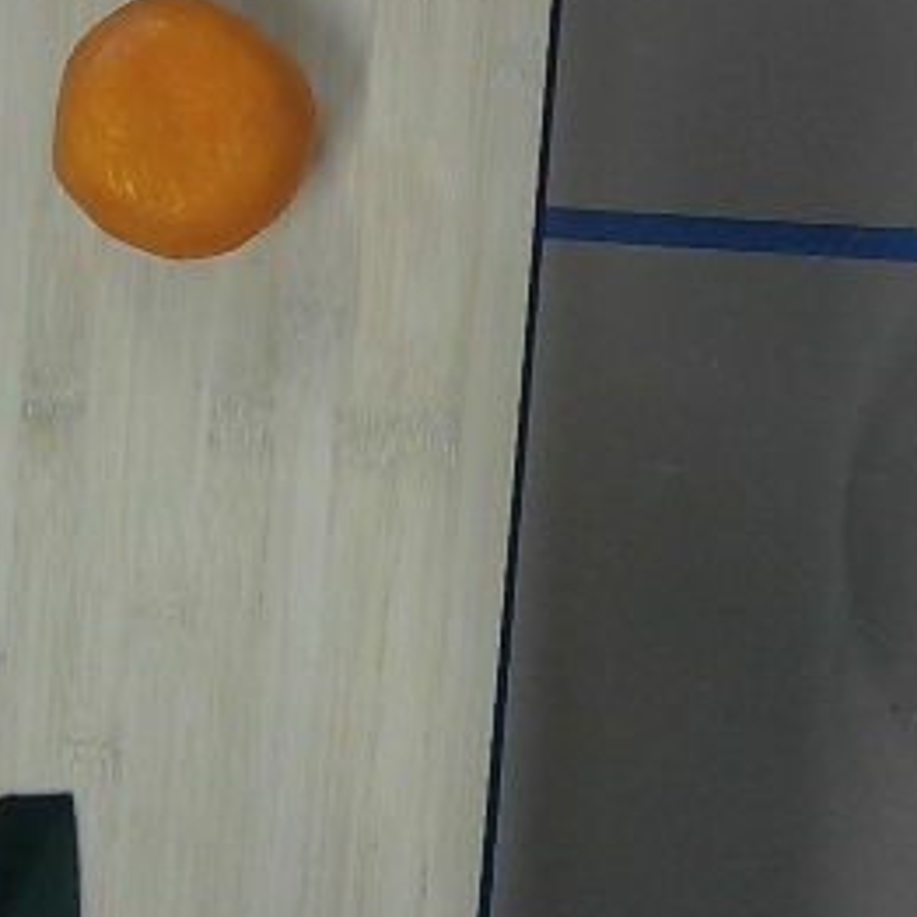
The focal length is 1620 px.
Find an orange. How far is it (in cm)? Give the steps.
Position in the image: (187, 110)
Edge pixels: (88, 34), (273, 219)
Size in pixels = √((273 - 88)² + (219 - 34)²) = 262 px
Real size ≈ 7.0 cm
Depth = focal length × real size / size in pixels = 1620 × 7.0 / 262 = 43.3 cm
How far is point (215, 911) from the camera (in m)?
0.510
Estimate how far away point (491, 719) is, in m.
0.505
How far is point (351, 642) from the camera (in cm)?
50.3
